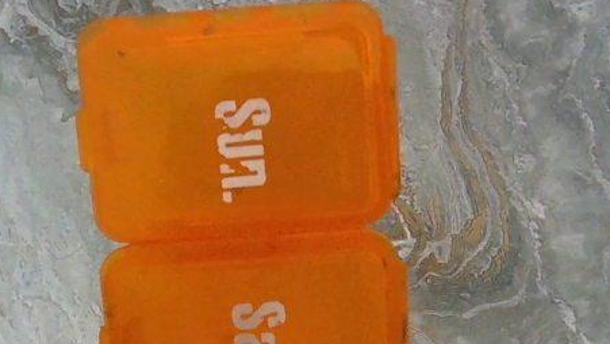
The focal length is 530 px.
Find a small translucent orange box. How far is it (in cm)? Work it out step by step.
Position in the image: (230, 122)
Edge pixels: (79, 130), (396, 112)
Apparent size = √((396 − 79)² + (130 − 112)²) = 318 px
Actual size ≈ 4.0 cm
Depth = focal length × actual size / apparent size = 530 × 4.0 / 318 = 6.7 cm
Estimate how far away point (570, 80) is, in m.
0.17
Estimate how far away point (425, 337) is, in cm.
17.0
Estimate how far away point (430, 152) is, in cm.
17.9
